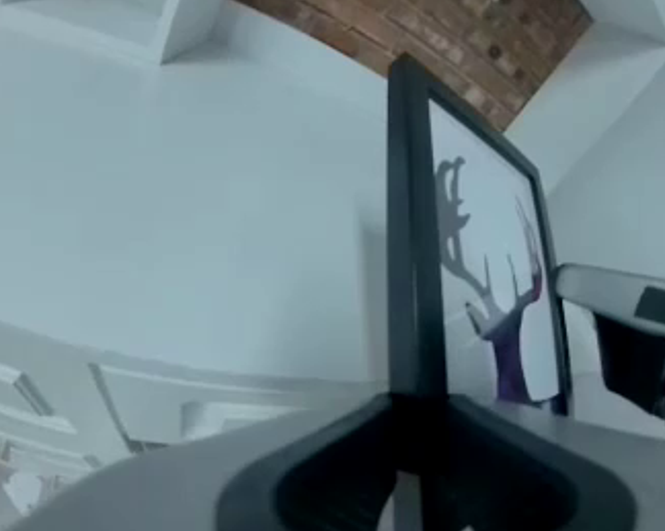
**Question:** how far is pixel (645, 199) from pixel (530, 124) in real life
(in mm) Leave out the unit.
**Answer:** 338

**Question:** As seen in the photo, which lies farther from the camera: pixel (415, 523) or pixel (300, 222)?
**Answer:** pixel (300, 222)

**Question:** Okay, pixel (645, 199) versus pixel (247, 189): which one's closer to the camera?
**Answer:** pixel (247, 189)

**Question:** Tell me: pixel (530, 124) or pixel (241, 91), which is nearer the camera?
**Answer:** pixel (241, 91)

